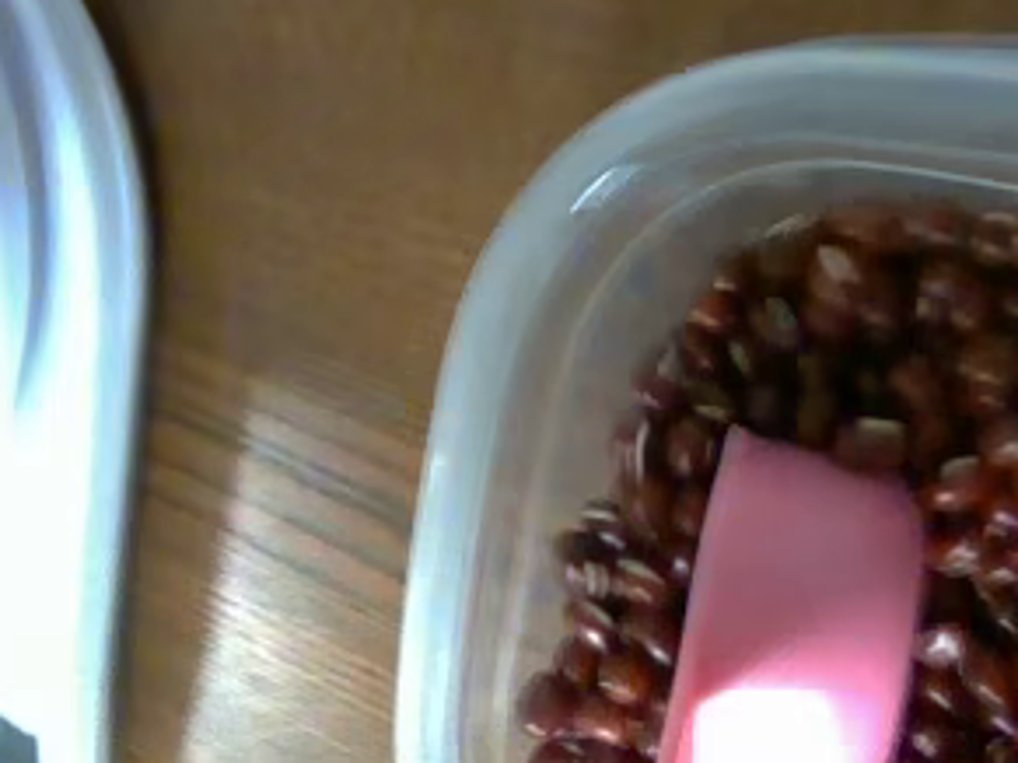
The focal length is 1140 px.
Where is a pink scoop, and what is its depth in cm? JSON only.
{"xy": [792, 687], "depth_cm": 12.2}
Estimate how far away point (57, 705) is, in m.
0.251
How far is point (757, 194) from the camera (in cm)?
11.4
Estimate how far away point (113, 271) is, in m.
0.224
